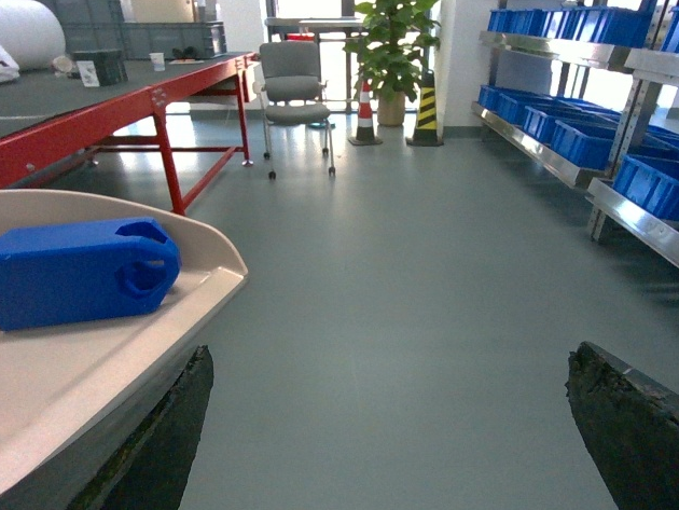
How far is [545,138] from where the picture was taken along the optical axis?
2.68 meters

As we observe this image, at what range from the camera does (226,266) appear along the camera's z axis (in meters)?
0.29

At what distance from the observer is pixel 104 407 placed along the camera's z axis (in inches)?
7.69

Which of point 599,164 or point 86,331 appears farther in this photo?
point 599,164

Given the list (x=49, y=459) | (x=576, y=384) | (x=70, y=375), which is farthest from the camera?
(x=70, y=375)

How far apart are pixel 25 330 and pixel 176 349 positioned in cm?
9.6

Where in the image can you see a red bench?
[124,102]

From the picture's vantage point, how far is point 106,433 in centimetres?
7.2

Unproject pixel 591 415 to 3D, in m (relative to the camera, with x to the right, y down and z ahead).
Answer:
(0.051, 0.033, 0.086)

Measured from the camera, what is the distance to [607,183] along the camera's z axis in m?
2.04

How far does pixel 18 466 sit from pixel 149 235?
0.14m

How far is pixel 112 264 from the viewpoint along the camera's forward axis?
0.24 meters

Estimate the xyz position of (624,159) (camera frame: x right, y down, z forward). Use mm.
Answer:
(1292, -436, 1932)

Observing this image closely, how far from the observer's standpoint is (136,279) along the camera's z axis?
0.862 feet

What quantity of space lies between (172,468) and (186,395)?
0.01 metres

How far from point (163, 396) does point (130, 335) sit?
18.1 centimetres

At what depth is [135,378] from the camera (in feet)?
0.69

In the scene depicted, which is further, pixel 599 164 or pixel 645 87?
pixel 599 164
